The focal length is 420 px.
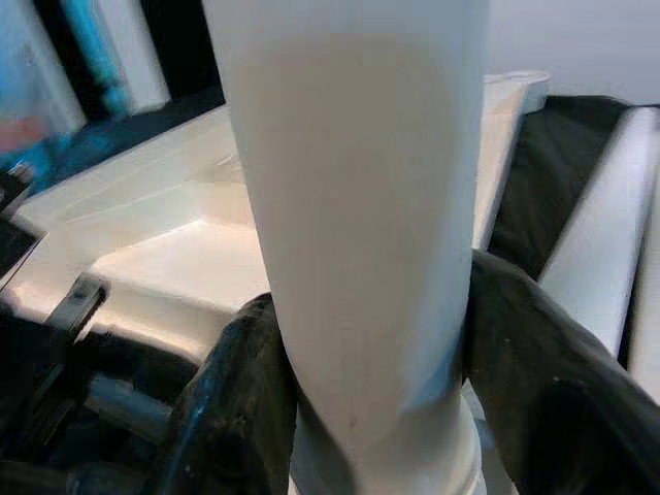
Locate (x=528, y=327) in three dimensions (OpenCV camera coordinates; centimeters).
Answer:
(2.9, 1.3, 6.1)

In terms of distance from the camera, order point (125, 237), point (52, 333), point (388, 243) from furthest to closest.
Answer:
1. point (125, 237)
2. point (52, 333)
3. point (388, 243)

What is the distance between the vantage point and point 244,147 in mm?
59

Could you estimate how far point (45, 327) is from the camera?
13.0 cm

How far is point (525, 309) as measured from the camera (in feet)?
0.209

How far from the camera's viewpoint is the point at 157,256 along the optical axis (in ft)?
1.051

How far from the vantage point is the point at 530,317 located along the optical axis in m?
0.062

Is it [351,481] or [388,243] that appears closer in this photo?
[388,243]

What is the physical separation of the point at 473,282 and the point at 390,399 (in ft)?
0.082

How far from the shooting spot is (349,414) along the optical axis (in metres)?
0.072

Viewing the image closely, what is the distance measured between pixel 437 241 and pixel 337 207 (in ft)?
0.054

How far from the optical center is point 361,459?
0.076 meters

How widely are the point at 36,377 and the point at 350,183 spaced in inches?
4.93

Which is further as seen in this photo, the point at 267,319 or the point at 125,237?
the point at 125,237

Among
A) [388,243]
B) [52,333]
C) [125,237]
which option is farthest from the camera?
[125,237]

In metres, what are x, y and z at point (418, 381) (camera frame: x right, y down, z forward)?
(0.015, 0.023, 0.070)

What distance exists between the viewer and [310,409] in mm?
74

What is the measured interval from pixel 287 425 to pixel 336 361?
1.5 cm

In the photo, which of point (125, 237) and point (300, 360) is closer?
point (300, 360)

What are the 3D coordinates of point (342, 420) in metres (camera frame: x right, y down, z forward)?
(0.002, 0.031, 0.072)

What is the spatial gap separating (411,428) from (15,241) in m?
0.114

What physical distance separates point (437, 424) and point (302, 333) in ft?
0.108

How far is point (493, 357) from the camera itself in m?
0.066
